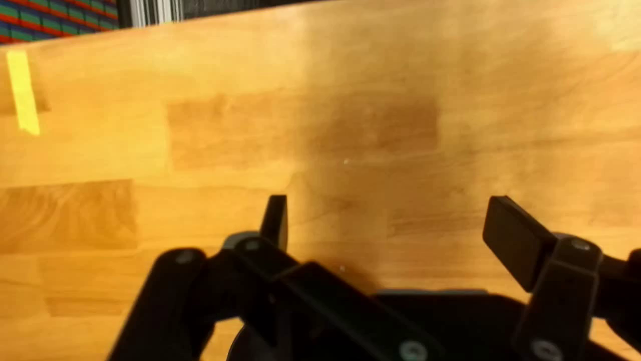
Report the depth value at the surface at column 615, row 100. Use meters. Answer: 0.320 meters.
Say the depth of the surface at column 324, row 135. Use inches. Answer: 14.3 inches, roughly.
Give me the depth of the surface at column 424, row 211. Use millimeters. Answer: Close to 355 millimeters.
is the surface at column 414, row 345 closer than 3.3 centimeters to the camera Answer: No
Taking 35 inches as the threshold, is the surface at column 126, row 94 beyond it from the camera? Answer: No
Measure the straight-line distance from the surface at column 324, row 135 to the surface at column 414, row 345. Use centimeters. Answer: They're about 30.4 centimeters apart.
